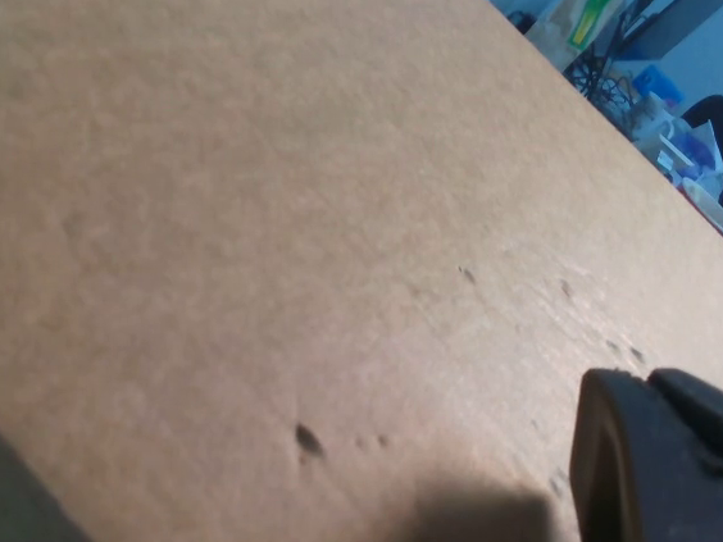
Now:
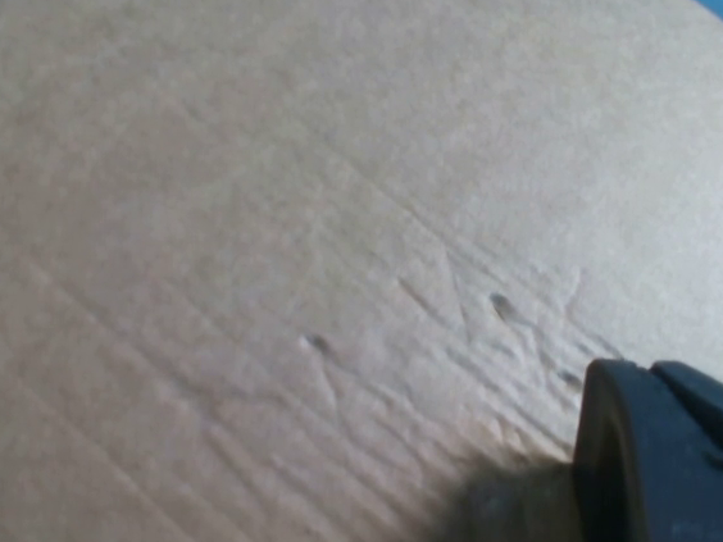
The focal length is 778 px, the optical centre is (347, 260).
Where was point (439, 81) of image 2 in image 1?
[486, 136]
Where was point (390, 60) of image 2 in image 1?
[456, 113]
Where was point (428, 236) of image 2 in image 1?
[502, 233]
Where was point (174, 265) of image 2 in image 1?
[364, 204]
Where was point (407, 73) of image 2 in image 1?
[467, 124]
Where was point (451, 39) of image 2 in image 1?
[487, 111]
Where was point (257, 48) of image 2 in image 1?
[377, 78]
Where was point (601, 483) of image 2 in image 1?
on the gripper
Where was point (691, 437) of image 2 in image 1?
on the gripper
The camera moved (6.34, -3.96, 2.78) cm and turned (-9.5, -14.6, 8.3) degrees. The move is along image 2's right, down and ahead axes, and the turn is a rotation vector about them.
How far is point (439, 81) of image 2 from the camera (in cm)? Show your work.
Same point in image 1: (486, 136)
Lens distortion: small
With the camera's turn undone = (486, 136) rotated by (9.5, 14.6, -8.3) degrees = (684, -55)
Disparity in x = 684 - 439 = 245 px
Pixels from centre = 684 - 347 = 337 px
Depth = (focal length * move right - pixels from centre * move ahead) / disparity = (778 * 6.34 - 337 * 2.78) / 245 = (4932.52 - 936.86) / 245 = 3995.66 / 245 = 16.3 cm
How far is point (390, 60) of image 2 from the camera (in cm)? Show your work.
Same point in image 1: (456, 113)
Lens distortion: small
With the camera's turn undone = (456, 113) rotated by (9.5, 14.6, -8.3) degrees = (645, -74)
Disparity in x = 645 - 390 = 255 px
Pixels from centre = 645 - 347 = 298 px
Depth = (focal length * move right - pixels from centre * move ahead) / disparity = (778 * 6.34 - 298 * 2.78) / 255 = (4932.52 - 828.44) / 255 = 4104.08 / 255 = 16.1 cm
